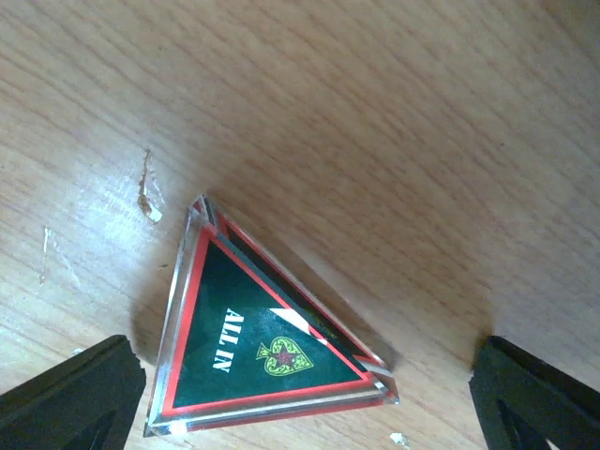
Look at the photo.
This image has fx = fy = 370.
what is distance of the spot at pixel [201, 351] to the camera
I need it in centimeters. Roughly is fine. Looks like 9 cm.
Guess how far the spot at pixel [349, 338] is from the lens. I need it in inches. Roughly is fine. That's 4 in.
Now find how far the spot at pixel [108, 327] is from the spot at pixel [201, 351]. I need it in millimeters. Just about 27 mm.
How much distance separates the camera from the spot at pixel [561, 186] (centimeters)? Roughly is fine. It's 8 cm away.
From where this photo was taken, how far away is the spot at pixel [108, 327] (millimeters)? The spot at pixel [108, 327] sits about 97 mm away.
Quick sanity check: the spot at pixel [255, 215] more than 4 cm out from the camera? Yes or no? yes
